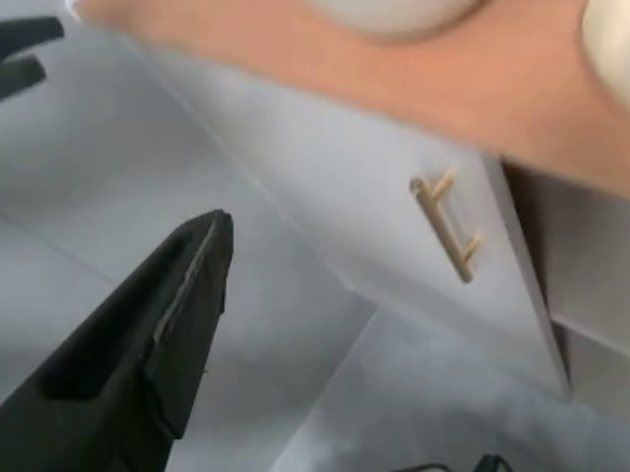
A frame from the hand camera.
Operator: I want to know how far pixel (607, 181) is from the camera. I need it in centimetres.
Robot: ~26.8 centimetres
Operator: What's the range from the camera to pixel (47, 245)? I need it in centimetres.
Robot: ~69.5 centimetres
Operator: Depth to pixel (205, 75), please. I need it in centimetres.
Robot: ~57.4 centimetres
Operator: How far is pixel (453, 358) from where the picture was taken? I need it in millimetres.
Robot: ~1081 millimetres
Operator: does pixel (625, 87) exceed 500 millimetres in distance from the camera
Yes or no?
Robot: no
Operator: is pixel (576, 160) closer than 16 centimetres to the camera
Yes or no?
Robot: no
